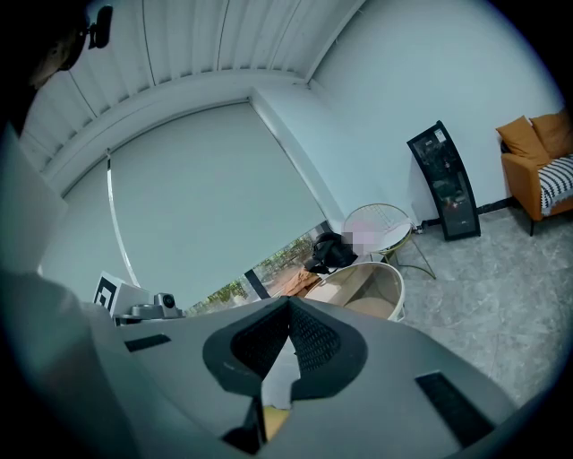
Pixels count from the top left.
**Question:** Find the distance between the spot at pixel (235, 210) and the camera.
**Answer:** I'd say 1051 millimetres.

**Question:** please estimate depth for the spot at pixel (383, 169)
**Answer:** Its depth is about 1496 millimetres.

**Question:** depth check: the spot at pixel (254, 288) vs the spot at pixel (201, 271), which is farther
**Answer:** Looks like the spot at pixel (254, 288).

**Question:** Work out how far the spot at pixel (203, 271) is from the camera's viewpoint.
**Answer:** Maybe 881 millimetres.

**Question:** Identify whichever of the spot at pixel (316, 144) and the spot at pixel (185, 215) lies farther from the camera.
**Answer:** That would be the spot at pixel (316, 144).

